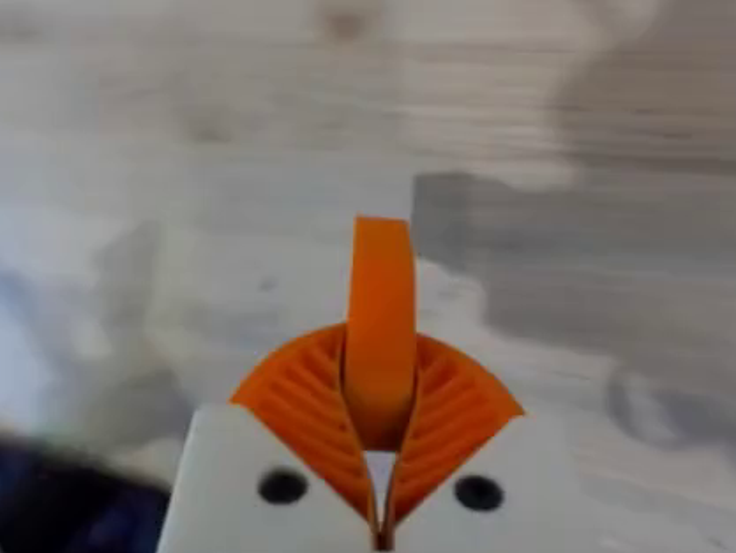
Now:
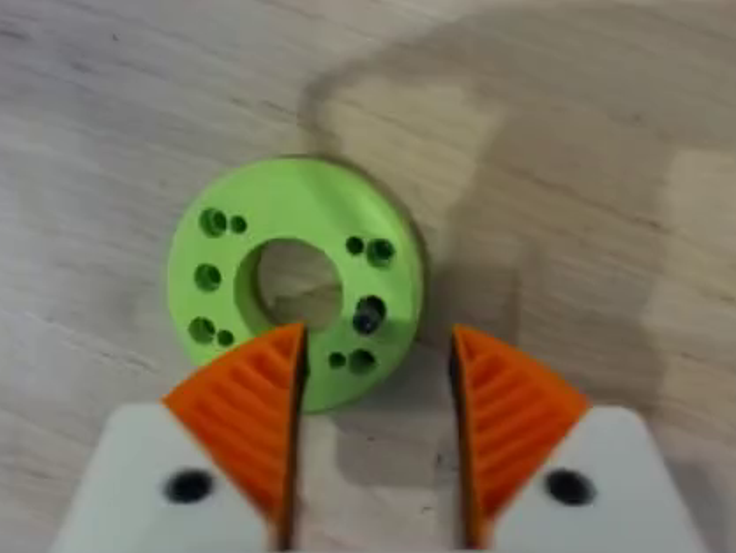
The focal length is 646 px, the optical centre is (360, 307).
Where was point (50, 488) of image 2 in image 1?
[171, 99]
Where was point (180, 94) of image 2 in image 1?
out of view
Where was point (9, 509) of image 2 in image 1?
[149, 135]
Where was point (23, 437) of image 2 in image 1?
[138, 55]
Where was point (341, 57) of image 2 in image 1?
out of view
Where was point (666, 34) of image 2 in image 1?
out of view
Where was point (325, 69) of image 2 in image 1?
out of view
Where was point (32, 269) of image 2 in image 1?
out of view
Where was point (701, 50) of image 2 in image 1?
out of view
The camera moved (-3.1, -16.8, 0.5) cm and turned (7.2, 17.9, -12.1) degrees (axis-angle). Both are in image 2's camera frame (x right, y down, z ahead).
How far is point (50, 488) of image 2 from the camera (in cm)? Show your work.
Match in image 1: (171, 99)
Lens distortion: small
With the camera's turn undone = (171, 99) rotated by (-7.2, -17.9, 12.1) degrees = (-16, 102)
Shift in y = 102 − 488 = -386 px
Pixels from centre = 102 − 307 = -205 px
Depth = (focal length × move down − pixels from centre × move ahead) ÷ shift = (646 × (-16.8) − (-205) × 0.5) ÷ (-386) = (-10852.8 − (-102.5)) ÷ (-386) = -10750.3 ÷ (-386) = 27.9 cm
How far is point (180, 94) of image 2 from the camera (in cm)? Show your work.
Match in image 1: out of view, so can't triangulate
Estimated depth ≈ 22.6 cm
